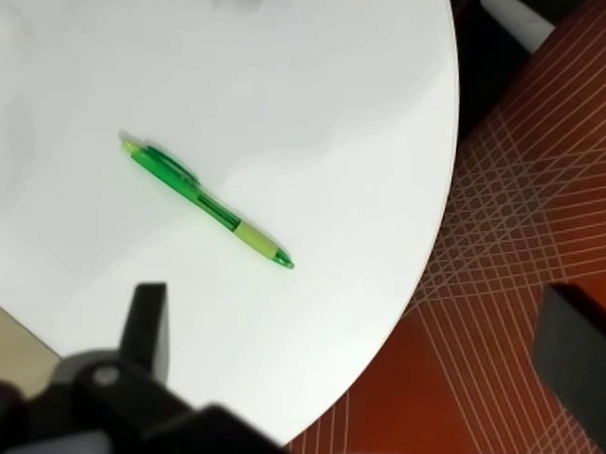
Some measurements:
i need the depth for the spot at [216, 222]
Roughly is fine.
44 centimetres

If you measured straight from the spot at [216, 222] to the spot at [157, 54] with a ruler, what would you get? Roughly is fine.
11 centimetres

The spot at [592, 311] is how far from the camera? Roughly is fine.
15 centimetres

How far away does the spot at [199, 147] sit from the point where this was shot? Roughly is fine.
42 centimetres

